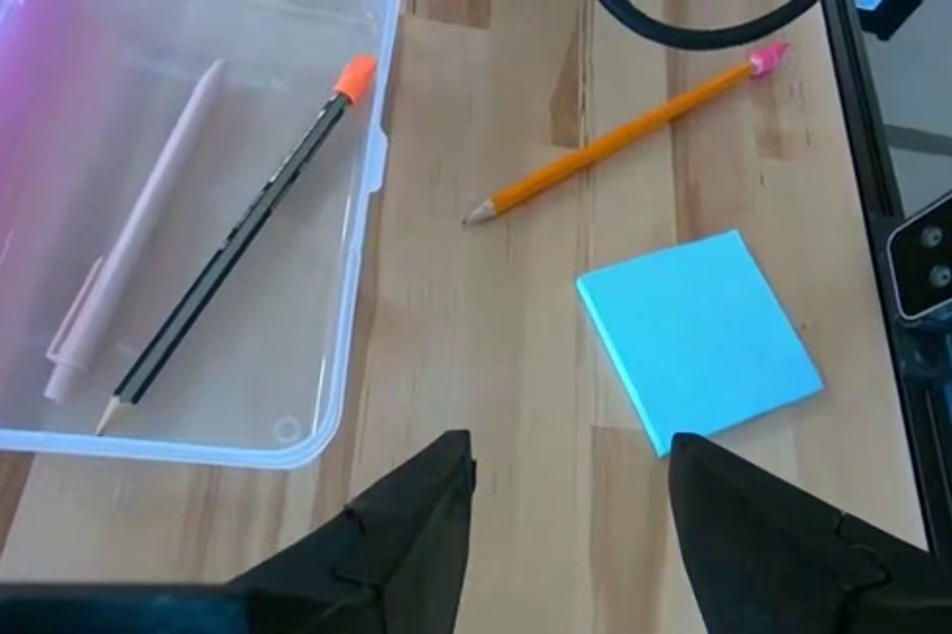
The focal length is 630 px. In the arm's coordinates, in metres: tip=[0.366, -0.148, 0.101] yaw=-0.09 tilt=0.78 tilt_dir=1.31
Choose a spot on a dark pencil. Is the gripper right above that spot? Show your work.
Dark pencil: pixel (359, 70)
Where the gripper would land: (502, 543)
Error right in the image ≈ -0.064 m
Error up in the image ≈ 0.184 m
Image right, in the arm's axes = (cos(yaw), sin(yaw)) = (cos(-0.09), sin(-0.09)) = (0.996, -0.090)
Image up, in the arm's axes = (-sin(yaw), cos(yaw)) = (0.090, 0.996)
Move = error right × image right + error up × image up = -0.064 × (0.996, -0.090) + 0.184 × (0.090, 0.996) = (-0.047, 0.189) m
Target = tip + move = (0.366, -0.148) + (-0.047, 0.189) = (0.319, 0.041) m
Distance to move = √((-0.047)² + 0.189²) = 0.195 m
Lined up (within 0.02 m)? 0.195 ≥ 0.02, so no
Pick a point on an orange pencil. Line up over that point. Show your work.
Orange pencil: pixel (518, 192)
Where the gripper would land: (502, 543)
Error right in the image ≈ 0.004 m
Error up in the image ≈ 0.136 m
Image right, in the arm's axes = (cos(yaw), sin(yaw)) = (cos(-0.09), sin(-0.09)) = (0.996, -0.090)
Image up, in the arm's axes = (-sin(yaw), cos(yaw)) = (0.090, 0.996)
Move = error right × image right + error up × image up = 0.004 × (0.996, -0.090) + 0.136 × (0.090, 0.996) = (0.016, 0.135) m
Target = tip + move = (0.366, -0.148) + (0.016, 0.135) = (0.382, -0.013) m
Distance to move = √(0.016² + 0.135²) = 0.136 m
Lined up to begin with (within 0.02 m)? 0.136 ≥ 0.02, so no
